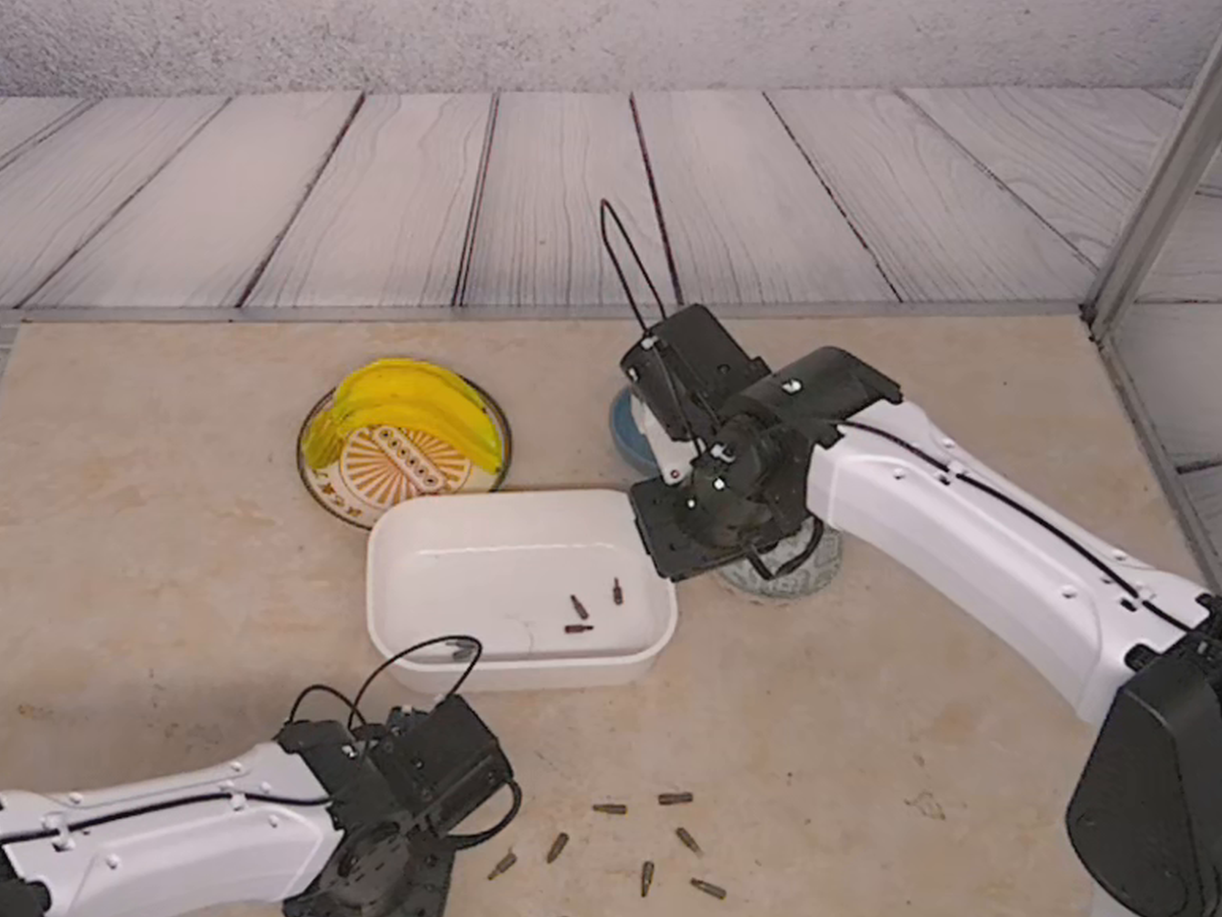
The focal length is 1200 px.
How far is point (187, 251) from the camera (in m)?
1.213
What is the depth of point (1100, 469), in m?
1.105
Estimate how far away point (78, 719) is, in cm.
95.1
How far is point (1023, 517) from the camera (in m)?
0.545
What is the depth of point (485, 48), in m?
1.047
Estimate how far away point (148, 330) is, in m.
1.236
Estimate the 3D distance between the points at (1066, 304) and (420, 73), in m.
0.725
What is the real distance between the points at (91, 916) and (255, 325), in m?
0.829
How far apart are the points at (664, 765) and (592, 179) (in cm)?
54.3
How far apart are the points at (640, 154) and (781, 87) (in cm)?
13.9
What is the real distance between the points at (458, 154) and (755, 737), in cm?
58.0
